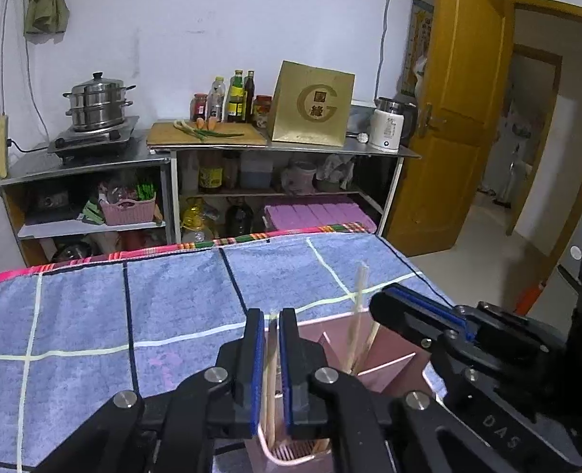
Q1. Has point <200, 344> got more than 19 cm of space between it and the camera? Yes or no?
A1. yes

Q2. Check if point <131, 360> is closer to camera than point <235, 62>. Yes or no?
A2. yes

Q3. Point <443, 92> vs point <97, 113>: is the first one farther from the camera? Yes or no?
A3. yes

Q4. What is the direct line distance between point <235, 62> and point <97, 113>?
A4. roughly 69.4 cm

